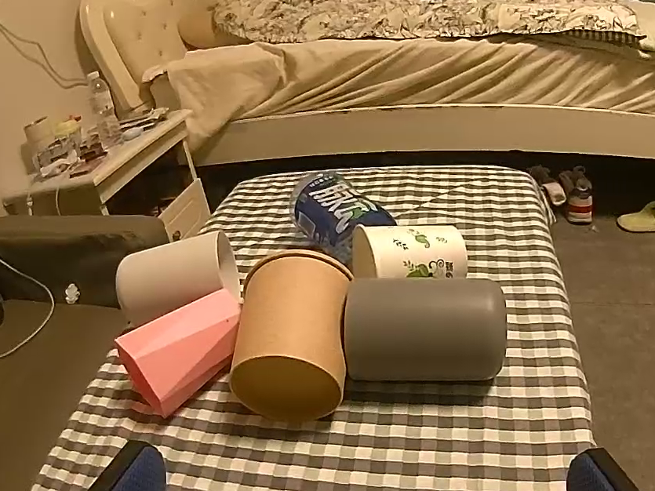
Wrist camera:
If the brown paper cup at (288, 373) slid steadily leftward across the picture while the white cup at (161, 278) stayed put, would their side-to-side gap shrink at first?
yes
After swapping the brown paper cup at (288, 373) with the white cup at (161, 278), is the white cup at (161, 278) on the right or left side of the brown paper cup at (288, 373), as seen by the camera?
right
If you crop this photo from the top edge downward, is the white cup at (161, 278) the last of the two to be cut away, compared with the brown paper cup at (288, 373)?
no
